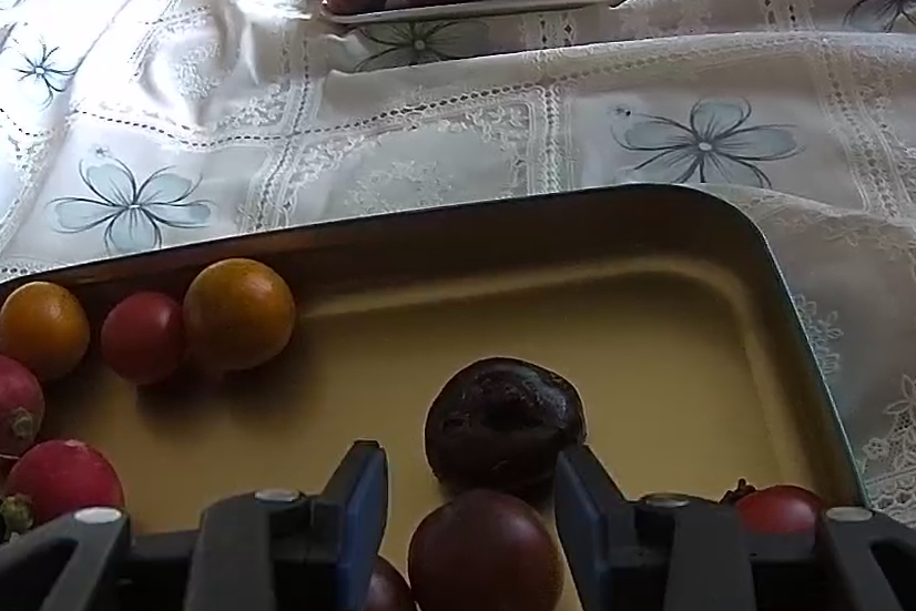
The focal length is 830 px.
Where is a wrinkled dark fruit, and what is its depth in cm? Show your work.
Position in the image: (506, 426)
Edge pixels: (427, 416), (586, 439)
Apparent size = sqrt((586 - 427)^2 + (439 - 416)^2) = 161 px
True size ≈ 4.4 cm
Distance = focal length * true size / apparent size = 830 * 4.4 / 161 = 22.7 cm
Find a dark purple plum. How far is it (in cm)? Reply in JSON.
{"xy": [485, 569], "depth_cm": 17.9}
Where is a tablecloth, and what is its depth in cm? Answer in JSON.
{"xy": [894, 108], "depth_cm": 33.4}
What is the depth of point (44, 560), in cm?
7.2
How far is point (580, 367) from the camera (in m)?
0.261
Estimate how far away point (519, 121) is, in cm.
38.7
